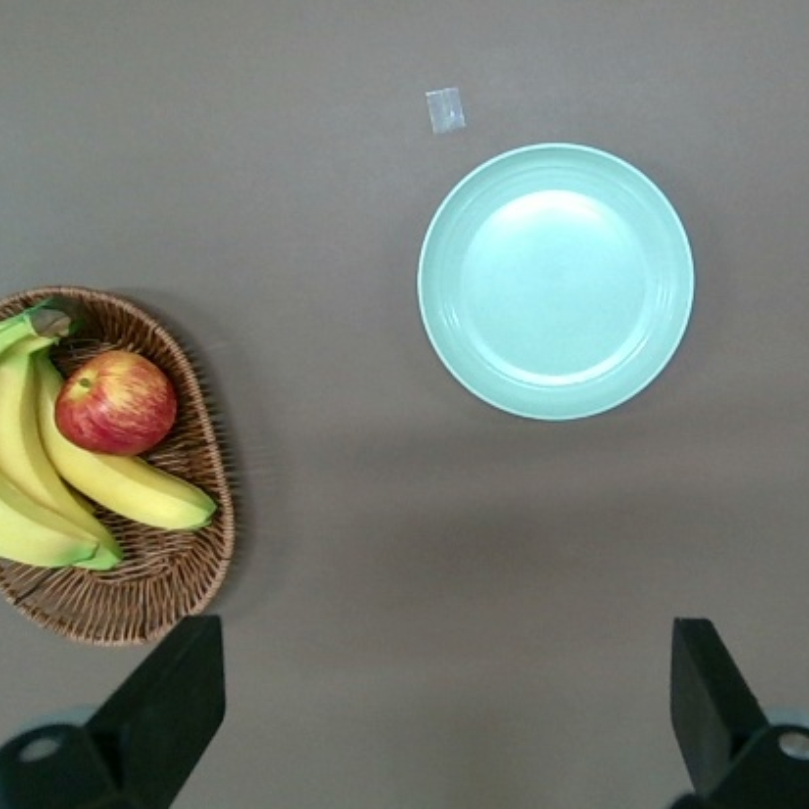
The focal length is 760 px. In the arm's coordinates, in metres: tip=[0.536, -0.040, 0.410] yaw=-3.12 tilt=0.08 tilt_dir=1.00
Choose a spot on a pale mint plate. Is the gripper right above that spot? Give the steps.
Pale mint plate: at (553, 281)
Where the gripper would land: (508, 347)
Error right in the image ≈ 0.034 m
Error up in the image ≈ 0.049 m
Image right, in the arm's axes = (cos(yaw), sin(yaw)) = (cos(-3.12), sin(-3.12)) = (-1.000, -0.022)
Image up, in the arm's axes = (-sin(yaw), cos(yaw)) = (0.022, -1.000)
Move = error right × image right + error up × image up = 0.034 × (-1.000, -0.022) + 0.049 × (0.022, -1.000) = (-0.033, -0.050) m
New position = tip + move = (0.536, -0.040) + (-0.033, -0.050) = (0.503, -0.090) m
Distance to move = √((-0.033)² + (-0.050)²) = 0.060 m
Lined up (within 0.02 m)? 0.060 ≥ 0.02, so no
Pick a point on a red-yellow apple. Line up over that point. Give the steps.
Red-yellow apple: at (114, 400)
Where the gripper would land: (508, 347)
Error right in the image ≈ -0.273 m
Error up in the image ≈ -0.025 m
Image right, in the arm's axes = (cos(yaw), sin(yaw)) = (cos(-3.12), sin(-3.12)) = (-1.000, -0.022)
Image up, in the arm's axes = (-sin(yaw), cos(yaw)) = (0.022, -1.000)
Move = error right × image right + error up × image up = -0.273 × (-1.000, -0.022) + (-0.025) × (0.022, -1.000) = (0.272, 0.031) m
New position = tip + move = (0.536, -0.040) + (0.272, 0.031) = (0.808, -0.009) m
Distance to move = √(0.272² + 0.031²) = 0.274 m
Lined up before moving (within 0.02 m)? 0.274 ≥ 0.02, so no
